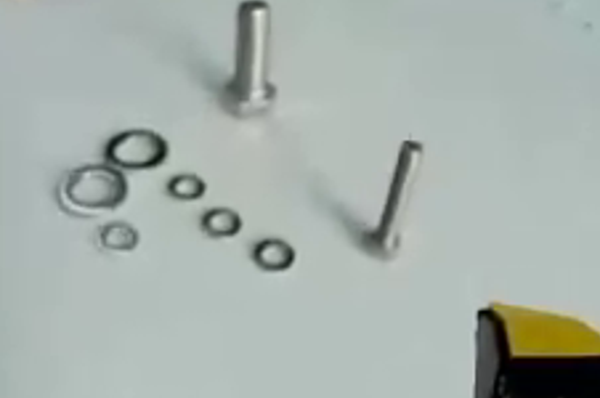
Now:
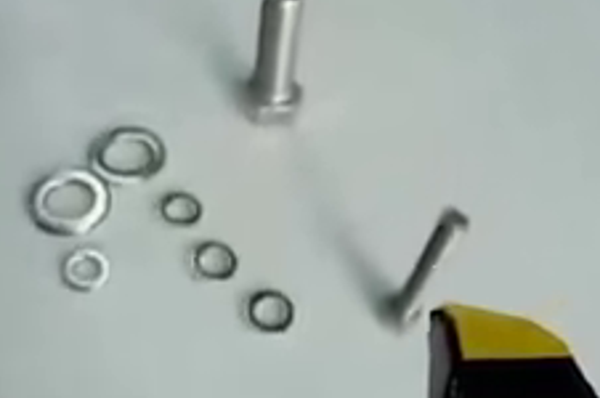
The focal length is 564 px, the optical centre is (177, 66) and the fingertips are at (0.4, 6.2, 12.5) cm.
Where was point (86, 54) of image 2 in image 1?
[89, 75]
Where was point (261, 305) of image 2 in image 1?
[265, 251]
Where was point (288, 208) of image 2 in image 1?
[276, 177]
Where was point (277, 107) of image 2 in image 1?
[256, 102]
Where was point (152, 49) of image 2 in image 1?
[145, 67]
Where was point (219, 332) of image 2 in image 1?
[229, 275]
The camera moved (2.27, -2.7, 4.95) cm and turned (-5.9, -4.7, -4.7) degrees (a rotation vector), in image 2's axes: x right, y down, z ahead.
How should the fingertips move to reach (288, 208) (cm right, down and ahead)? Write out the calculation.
In image 1: (276, 177)
Lens distortion: small
With the camera's turn undone = (276, 177) rotated by (5.9, 4.7, 4.7) degrees = (315, 129)
Parallax in y = 129 - 208 = -79 px
Pixels from centre = 129 - 66 = 63 px
Depth = (focal length * move down - pixels from centre * move ahead) / parallax = (564 * (-2.7) - 63 * 4.95) / (-79) = (-1522.8 - 311.85) / (-79) = -1834.65 / (-79) = 23.2 cm
Right of the camera: about 4.7 cm
Down from the camera: about 6.0 cm
From the fingertips = (right, down, depth) - fingertips = (4.7, 6.0, 23.2) - (0.4, 6.2, 12.5) = (4.3, -0.2, 10.7) cm
If I closed now, would that point be between the fingertips? no
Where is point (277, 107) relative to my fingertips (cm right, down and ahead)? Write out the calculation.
In image 1: (256, 102)
Lens distortion: small
With the camera's turn undone = (256, 102) rotated by (5.9, 4.7, 4.7) degrees = (303, 52)
Parallax in y = 52 - 107 = -55 px
Pixels from centre = 52 - 66 = -14 px
Depth = (focal length * move down - pixels from centre * move ahead) / parallax = (564 * (-2.7) - (-14) * 4.95) / (-55) = (-1522.8 - (-69.3)) / (-55) = -1453.5 / (-55) = 26.4 cm
Right of the camera = (x - centre x) * depth / focal length = (277 - 177) * 26.4 / 564 = 4.7 cm
Down from the camera = (y - centre y) * depth / focal length = (107 - 66) * 26.4 / 564 = 1.9 cm
From the fingertips = (right, down, depth) - fingertips = (4.7, 1.9, 26.4) - (0.4, 6.2, 12.5) = (4.3, -4.3, 13.9) cm
If I closed now, would that point be between the fingertips? no
